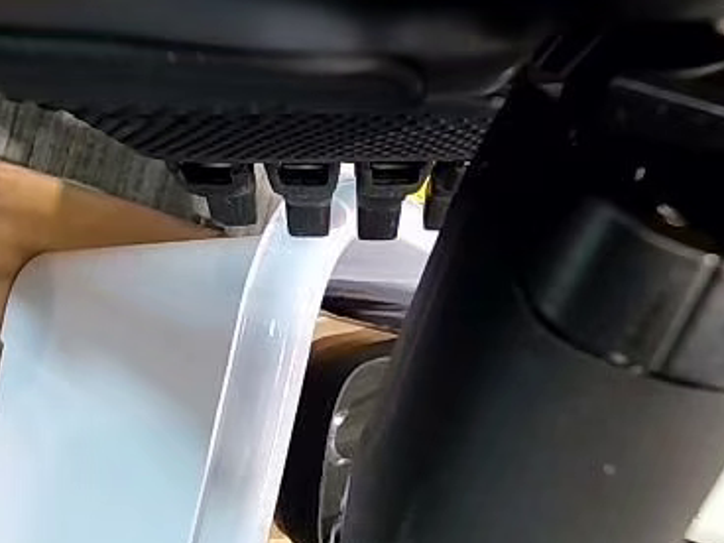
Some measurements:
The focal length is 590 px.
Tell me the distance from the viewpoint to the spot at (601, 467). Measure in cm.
7.1
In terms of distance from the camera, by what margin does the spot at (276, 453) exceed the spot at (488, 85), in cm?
18.4
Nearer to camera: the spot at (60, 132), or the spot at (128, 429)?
spot at (128, 429)
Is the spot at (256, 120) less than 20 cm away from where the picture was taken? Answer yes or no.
yes
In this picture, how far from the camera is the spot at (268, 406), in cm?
25.5
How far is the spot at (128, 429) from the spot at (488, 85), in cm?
32.5
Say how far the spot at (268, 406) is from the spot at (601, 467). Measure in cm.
20.0
